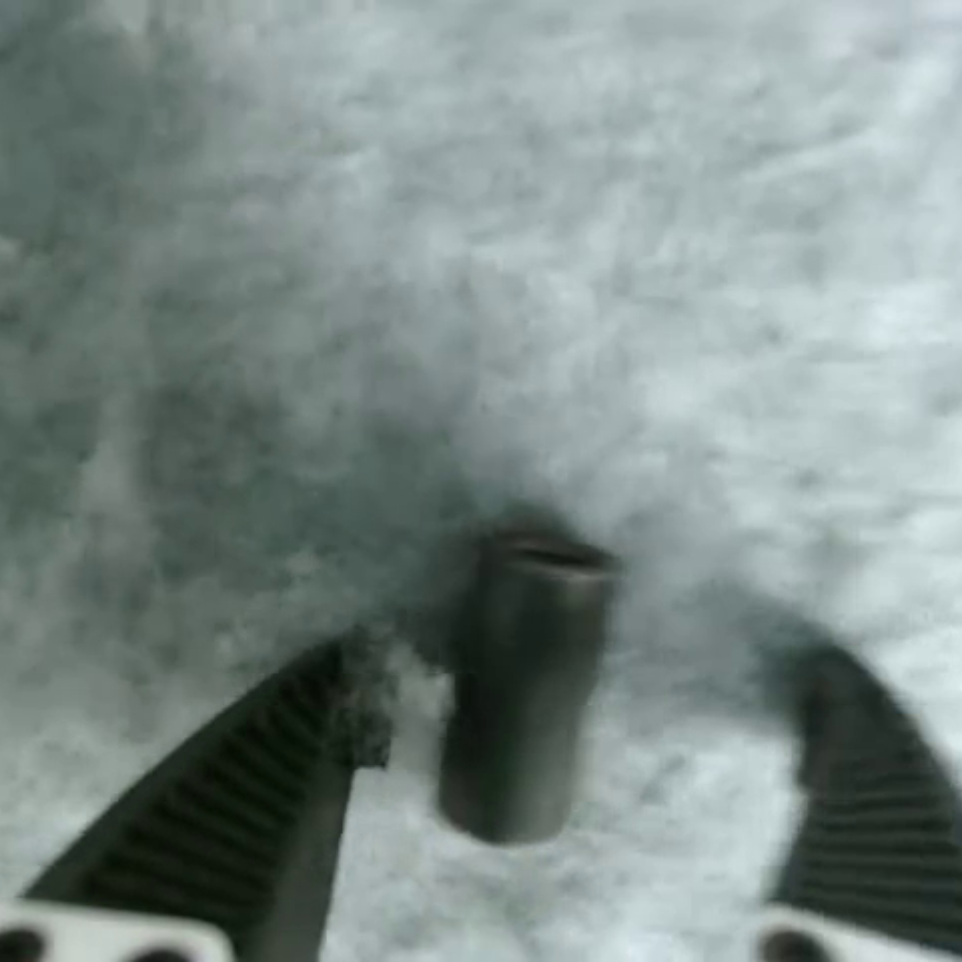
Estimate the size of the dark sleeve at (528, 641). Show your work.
Physical size: about 3.7 cm
Edge pixels: (485, 841), (553, 532)
Size in the image = sqrt((553 - 485)^2 + (841 - 532)^2) = 316 px
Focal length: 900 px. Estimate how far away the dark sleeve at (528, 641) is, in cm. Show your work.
Depth = focal length * physical size / size in the image = 900 * 3.7 / 316 = 10.5 cm
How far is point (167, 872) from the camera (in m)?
0.078
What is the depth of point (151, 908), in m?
0.075
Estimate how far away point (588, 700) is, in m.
0.106
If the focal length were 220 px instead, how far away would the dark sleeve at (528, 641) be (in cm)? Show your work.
Depth = focal length * physical size / size in the image = 220 * 3.7 / 316 = 2.6 cm
